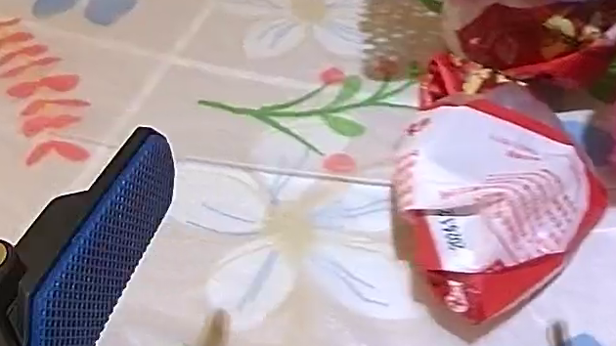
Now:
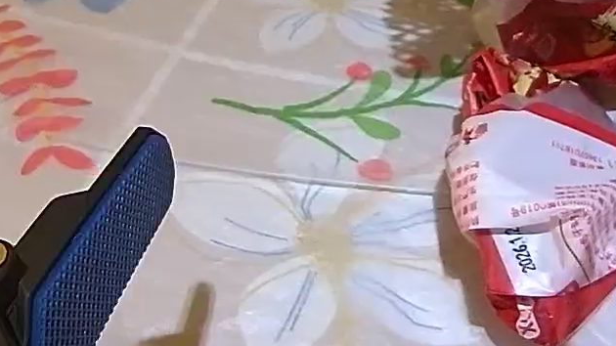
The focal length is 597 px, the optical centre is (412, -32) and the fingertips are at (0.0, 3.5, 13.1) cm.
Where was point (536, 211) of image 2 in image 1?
[462, 194]
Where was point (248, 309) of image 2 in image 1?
[215, 281]
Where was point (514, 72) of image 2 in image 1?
[465, 73]
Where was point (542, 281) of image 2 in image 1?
[468, 258]
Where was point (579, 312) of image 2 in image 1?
[509, 291]
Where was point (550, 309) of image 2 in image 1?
[476, 285]
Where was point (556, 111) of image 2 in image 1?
[497, 108]
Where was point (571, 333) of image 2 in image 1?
[503, 311]
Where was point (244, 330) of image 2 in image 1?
[210, 299]
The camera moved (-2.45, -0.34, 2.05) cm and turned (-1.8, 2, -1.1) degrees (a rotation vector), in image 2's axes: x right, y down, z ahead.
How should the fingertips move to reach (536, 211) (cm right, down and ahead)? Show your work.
Same point in image 1: (462, 194)
Lens distortion: significant, but it mostly cancels in the depth
With the camera's turn undone = (462, 194) rotated by (1.8, -2, 1.1) degrees = (437, 173)
Disparity in x = 437 − 536 = -99 px
Pixels from centre = 437 − 412 = 25 px
Depth = (focal length × move right − pixels from centre × move ahead) ÷ disparity = (597 × (-2.45) − 25 × 2.05) ÷ (-99) = (-1462.65 − 51.25) ÷ (-99) = -1513.9 ÷ (-99) = 15.3 cm
Right of the camera ≈ 3.5 cm
Down from the camera ≈ 6.7 cm
Offset = (right, down, depth) − fingertips = (3.5, 6.7, 15.3) − (0.0, 3.5, 13.1) = (3.5, 3.2, 2.2) cm
Between the fingers? no
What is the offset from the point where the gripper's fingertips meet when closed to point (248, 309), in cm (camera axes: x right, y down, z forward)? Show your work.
Same point in image 1: (215, 281)
Lens distortion: too large to triangulate
Depth ≈ 14.8 cm
Right of the camera ≈ -4.7 cm
Down from the camera ≈ 9.9 cm
Offset = (right, down, depth) − fingertips = (-4.7, 9.9, 14.8) − (0.0, 3.5, 13.1) = (-4.7, 6.4, 1.7) cm
Between the fingers? no
